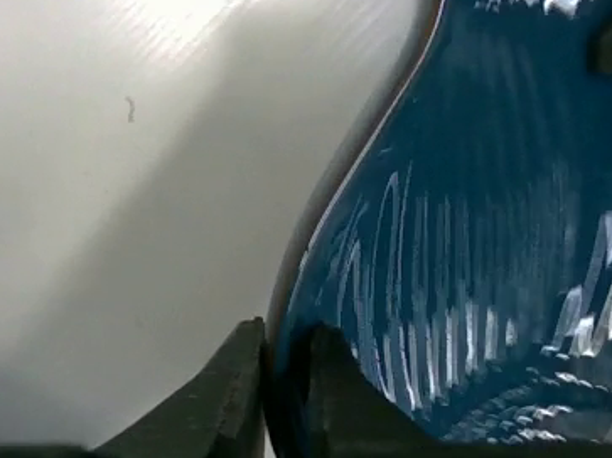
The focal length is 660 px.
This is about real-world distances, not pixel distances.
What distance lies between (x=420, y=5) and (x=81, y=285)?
193 mm

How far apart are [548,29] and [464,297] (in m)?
0.076

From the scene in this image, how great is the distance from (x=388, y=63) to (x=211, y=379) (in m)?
0.223

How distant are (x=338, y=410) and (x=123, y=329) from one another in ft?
0.727

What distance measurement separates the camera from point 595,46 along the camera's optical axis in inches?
7.02

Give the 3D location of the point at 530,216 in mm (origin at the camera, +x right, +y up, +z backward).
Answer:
(66, 4, -192)

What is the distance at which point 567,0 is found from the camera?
0.571 ft

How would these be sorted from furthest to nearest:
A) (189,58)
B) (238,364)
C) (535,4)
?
(189,58), (535,4), (238,364)

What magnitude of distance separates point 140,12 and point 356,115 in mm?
101

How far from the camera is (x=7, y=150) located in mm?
267

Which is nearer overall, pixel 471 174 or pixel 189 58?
pixel 471 174

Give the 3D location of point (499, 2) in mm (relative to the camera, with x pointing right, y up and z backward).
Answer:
(50, 58, -171)

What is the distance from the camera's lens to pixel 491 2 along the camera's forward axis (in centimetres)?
17.0

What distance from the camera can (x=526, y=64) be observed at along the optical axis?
0.179m

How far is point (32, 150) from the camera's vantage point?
26.9 cm

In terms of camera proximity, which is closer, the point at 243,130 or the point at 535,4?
the point at 535,4

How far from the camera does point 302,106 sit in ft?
0.964

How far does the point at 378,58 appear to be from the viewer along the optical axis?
0.976 feet

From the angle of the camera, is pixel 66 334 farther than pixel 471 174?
Yes

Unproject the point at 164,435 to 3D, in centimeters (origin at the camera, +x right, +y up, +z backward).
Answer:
(-1.8, -2.6, -8.4)

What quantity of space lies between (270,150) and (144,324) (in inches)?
3.79

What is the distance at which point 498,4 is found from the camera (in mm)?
171

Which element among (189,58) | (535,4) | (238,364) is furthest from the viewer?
(189,58)
